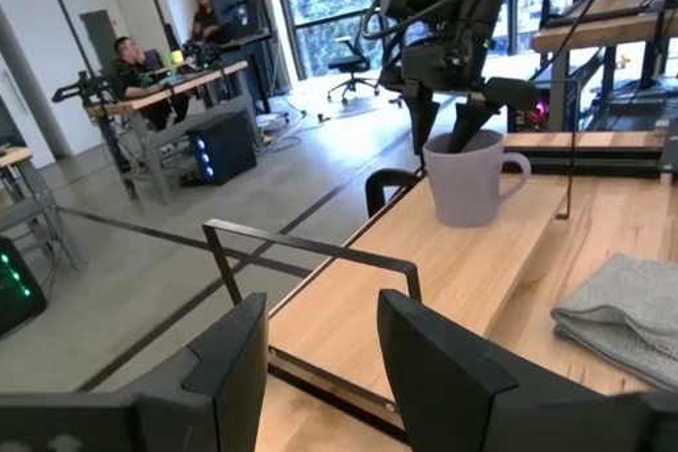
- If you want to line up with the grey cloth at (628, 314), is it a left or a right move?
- right
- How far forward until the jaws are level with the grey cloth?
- around 21.8 cm
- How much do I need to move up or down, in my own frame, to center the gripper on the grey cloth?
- down by 13.0 cm
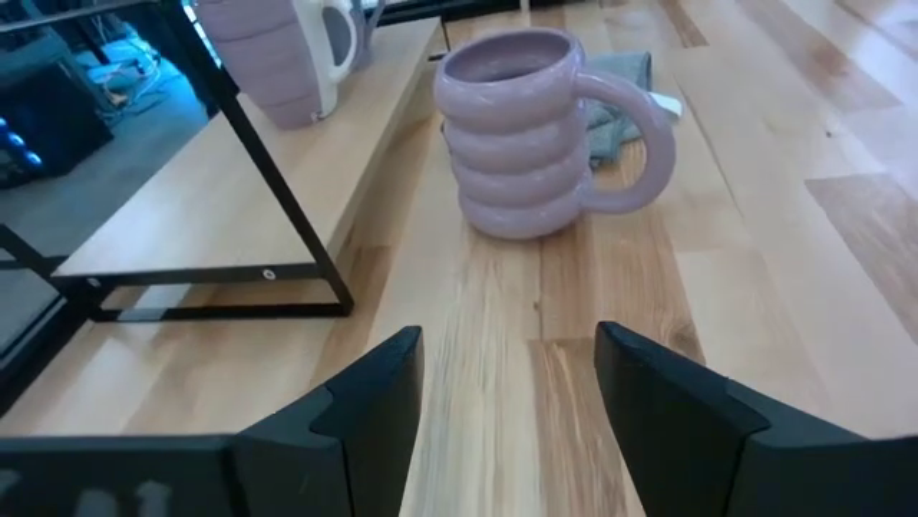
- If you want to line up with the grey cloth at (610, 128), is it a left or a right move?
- right
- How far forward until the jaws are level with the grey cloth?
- around 27.2 cm
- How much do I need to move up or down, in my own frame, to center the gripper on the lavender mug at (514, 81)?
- up by 6.2 cm
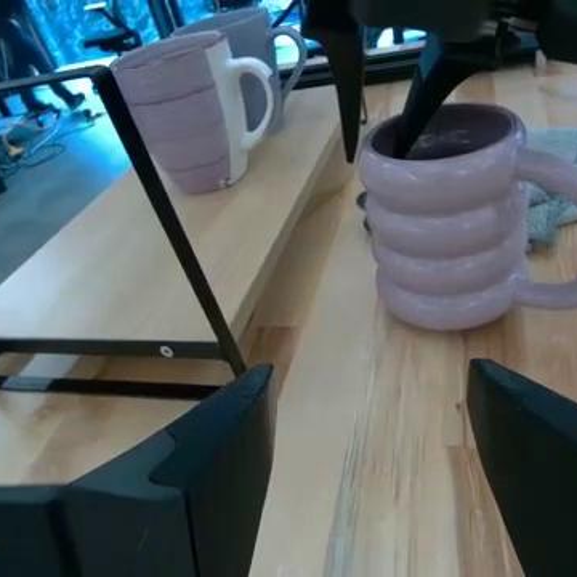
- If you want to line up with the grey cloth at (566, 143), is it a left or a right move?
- right
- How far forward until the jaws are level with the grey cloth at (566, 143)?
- around 33.4 cm
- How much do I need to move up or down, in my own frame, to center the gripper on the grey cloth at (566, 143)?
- up by 2.7 cm
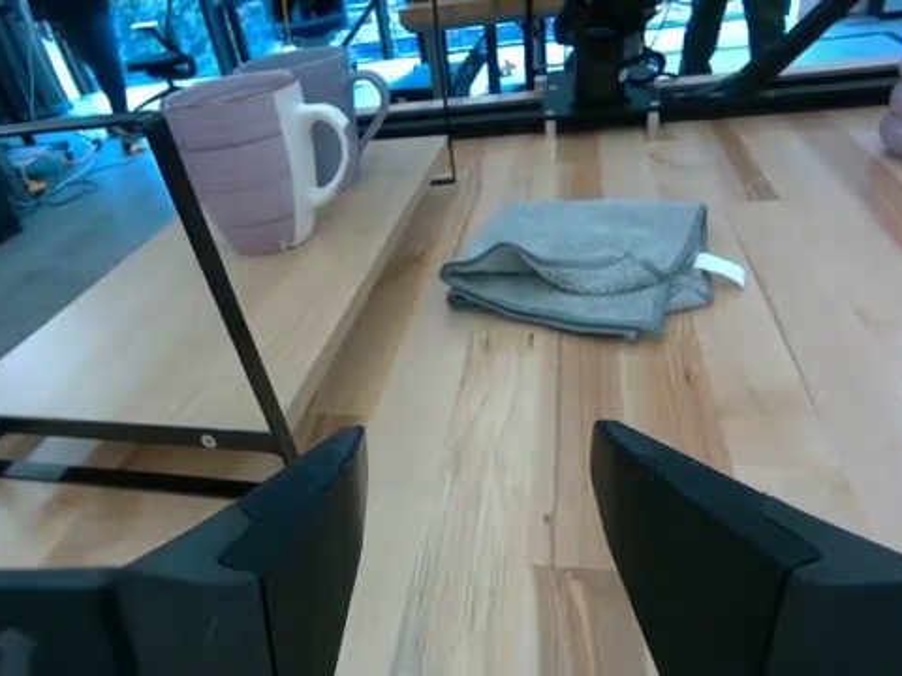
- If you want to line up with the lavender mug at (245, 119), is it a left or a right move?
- left
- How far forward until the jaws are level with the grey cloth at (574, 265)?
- around 28.7 cm
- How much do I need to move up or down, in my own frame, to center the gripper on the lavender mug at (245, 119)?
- up by 5.8 cm
